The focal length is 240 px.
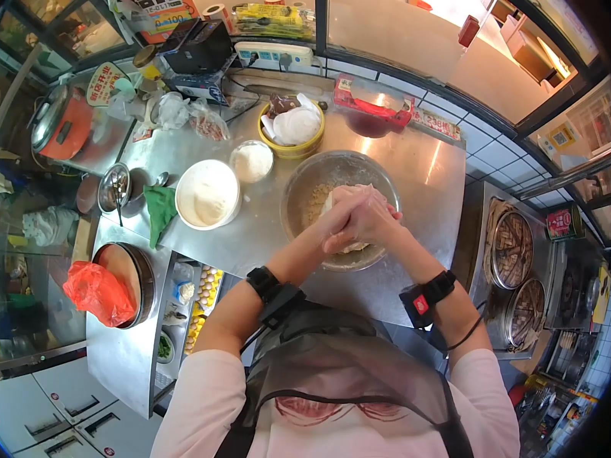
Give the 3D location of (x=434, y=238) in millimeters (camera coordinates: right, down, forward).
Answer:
(361, 27, 586)

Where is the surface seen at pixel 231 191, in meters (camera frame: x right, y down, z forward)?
(-0.200, -0.103, 0.608)

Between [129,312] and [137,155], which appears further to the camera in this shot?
[137,155]

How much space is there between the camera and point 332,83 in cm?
59.2

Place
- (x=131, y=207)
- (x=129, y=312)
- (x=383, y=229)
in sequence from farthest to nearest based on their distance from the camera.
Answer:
1. (x=131, y=207)
2. (x=129, y=312)
3. (x=383, y=229)

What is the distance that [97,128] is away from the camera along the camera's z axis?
25.84 inches

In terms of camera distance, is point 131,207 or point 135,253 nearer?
point 135,253

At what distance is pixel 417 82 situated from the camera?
49.2cm

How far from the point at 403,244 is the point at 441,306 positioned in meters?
0.120

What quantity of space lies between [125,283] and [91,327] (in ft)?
1.251

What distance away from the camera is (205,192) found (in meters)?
0.602

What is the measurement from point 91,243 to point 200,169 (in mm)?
628

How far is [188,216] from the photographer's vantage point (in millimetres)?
549

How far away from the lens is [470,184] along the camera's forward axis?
32.33 inches

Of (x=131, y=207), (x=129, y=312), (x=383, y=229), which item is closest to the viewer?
(x=383, y=229)

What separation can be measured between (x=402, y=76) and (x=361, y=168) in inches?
11.60

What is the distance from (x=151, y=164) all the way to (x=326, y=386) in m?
0.798

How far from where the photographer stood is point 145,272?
580 mm

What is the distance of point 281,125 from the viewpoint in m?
0.552

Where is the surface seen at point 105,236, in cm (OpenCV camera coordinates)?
(-73.4, 3.3, 63.2)

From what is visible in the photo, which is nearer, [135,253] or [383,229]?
[383,229]

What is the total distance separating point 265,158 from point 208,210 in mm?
213

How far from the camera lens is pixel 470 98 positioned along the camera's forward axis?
0.458 meters
